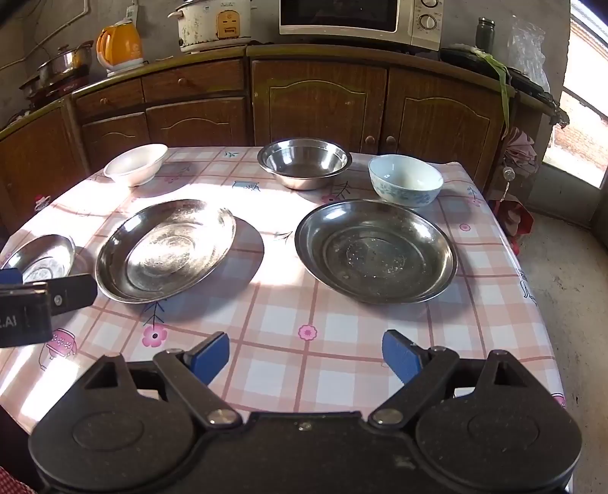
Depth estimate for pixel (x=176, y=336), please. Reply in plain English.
The depth of pixel (x=176, y=336) is 11.2 in.
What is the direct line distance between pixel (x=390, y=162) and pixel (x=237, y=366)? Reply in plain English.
The estimated distance from pixel (x=237, y=366) to pixel (x=390, y=162) is 16.6 in.
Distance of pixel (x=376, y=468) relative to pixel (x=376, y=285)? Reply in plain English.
Going straight from pixel (x=376, y=285) to pixel (x=376, y=468) covers 12.1 in.
